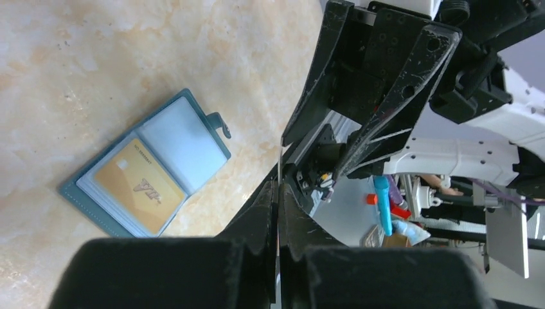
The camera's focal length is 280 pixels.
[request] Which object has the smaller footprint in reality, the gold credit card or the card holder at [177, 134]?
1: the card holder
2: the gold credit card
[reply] 2: the gold credit card
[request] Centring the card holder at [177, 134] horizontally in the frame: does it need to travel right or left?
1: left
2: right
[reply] 2: right
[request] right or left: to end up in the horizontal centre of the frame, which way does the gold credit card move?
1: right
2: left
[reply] 1: right
